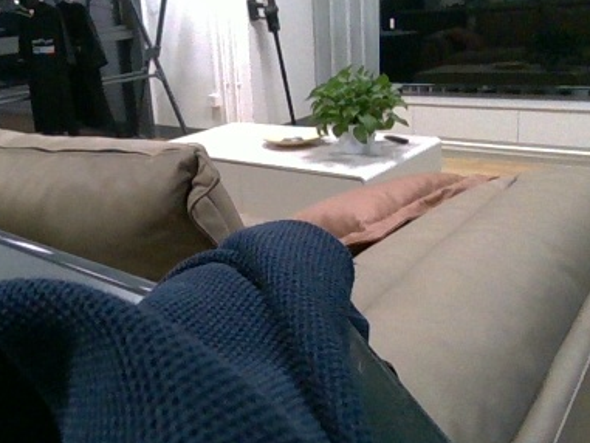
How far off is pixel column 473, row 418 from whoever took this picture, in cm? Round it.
57 cm

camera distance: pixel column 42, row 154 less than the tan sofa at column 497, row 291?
no

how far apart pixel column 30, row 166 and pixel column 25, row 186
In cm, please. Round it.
4 cm

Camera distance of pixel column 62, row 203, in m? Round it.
0.80 m

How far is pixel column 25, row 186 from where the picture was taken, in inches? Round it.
33 in

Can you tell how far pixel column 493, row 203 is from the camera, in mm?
1043 mm

